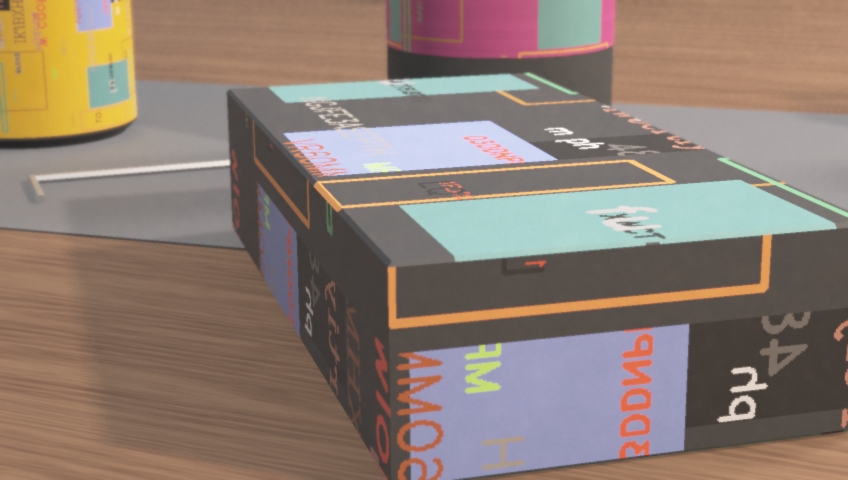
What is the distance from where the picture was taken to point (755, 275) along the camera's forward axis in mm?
257

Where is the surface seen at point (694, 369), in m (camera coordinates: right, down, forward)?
(0.048, 0.023, 0.259)

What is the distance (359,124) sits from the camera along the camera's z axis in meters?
0.352

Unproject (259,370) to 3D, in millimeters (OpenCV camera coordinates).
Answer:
(-34, 27, 308)

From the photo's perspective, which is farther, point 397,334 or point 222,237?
point 222,237

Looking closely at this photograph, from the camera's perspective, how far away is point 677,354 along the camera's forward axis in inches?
10.12

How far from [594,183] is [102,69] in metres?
0.286

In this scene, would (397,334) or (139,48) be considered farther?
(139,48)

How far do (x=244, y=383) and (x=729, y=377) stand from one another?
99 millimetres

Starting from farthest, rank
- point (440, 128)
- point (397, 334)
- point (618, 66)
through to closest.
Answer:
point (618, 66) > point (440, 128) > point (397, 334)

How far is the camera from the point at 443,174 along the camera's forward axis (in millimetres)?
300

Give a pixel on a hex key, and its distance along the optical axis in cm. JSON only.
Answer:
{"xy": [119, 173], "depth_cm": 48.0}

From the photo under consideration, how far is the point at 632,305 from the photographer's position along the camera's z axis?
9.92 inches

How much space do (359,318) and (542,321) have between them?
35mm

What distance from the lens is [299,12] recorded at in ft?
3.065

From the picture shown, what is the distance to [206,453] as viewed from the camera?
0.266 metres

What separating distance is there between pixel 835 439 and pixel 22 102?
0.339 meters

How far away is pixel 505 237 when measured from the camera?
252 millimetres
